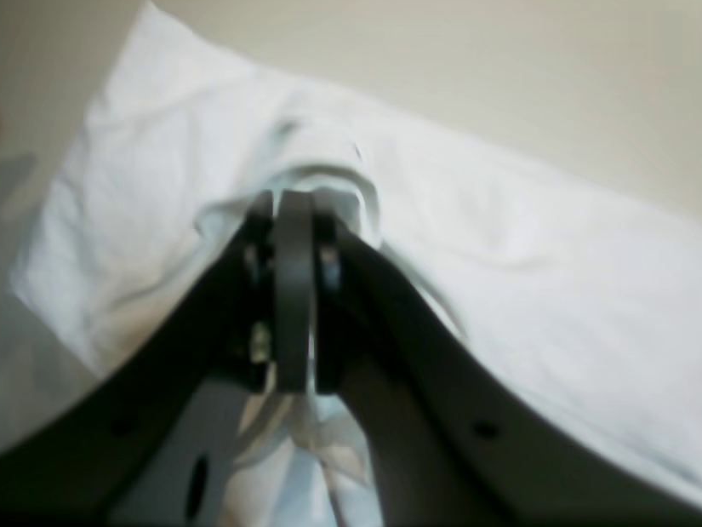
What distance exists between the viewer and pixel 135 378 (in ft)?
0.206

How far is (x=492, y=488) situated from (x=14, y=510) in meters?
0.048

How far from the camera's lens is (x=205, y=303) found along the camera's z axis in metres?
0.079

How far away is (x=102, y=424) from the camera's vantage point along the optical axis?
5.5 centimetres

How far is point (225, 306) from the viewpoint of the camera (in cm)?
7.9

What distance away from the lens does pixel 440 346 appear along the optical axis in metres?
0.074

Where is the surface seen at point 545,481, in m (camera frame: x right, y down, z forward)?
(0.021, 0.024, 0.053)

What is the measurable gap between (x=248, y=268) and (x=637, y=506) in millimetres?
68

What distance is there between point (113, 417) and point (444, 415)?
0.042 m

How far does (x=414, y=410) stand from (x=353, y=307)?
0.026 meters

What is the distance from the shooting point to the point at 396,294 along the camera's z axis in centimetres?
8.5

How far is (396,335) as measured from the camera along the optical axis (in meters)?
0.075

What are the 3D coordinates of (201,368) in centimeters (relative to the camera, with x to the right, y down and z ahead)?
(-2.2, 1.5, 6.6)

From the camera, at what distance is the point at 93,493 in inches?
1.78

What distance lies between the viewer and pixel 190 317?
0.248 feet

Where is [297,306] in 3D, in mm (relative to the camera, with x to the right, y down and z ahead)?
(-11, 9, 92)
